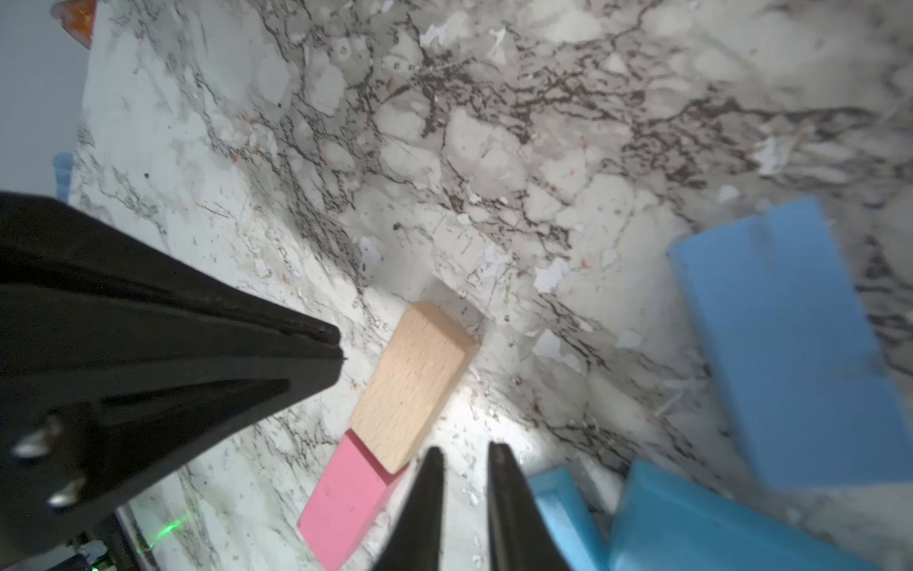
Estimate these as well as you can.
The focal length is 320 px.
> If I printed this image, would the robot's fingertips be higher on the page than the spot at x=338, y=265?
no
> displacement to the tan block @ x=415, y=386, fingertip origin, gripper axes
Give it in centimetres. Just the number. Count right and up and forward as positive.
(-1.7, 0.2, 2.9)
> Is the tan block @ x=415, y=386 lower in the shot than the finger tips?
no
